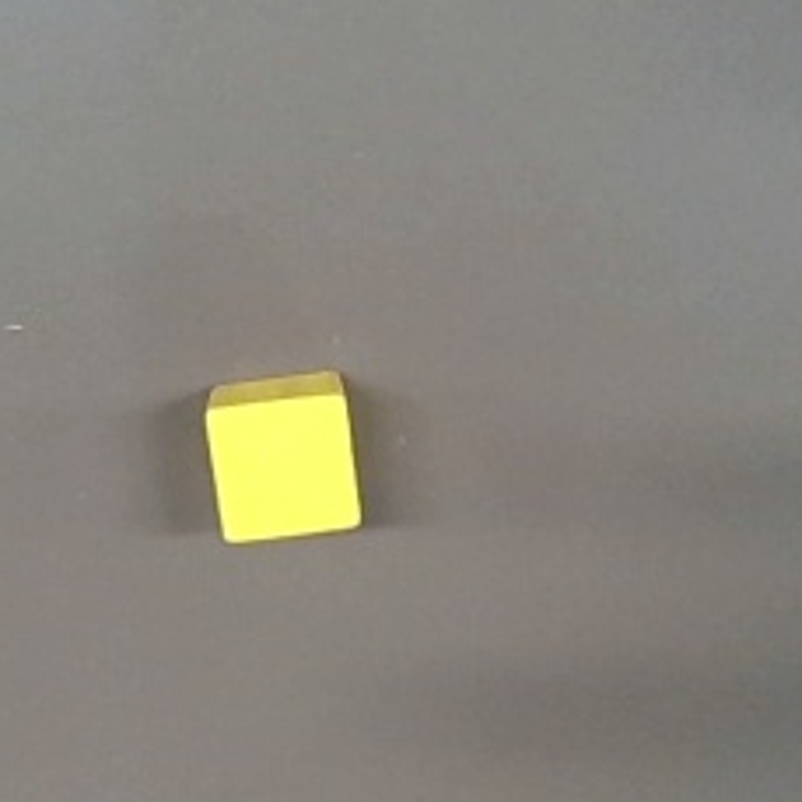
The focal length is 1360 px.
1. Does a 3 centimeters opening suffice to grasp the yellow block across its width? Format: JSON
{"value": false}
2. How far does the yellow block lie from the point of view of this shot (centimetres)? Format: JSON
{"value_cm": 47.2}
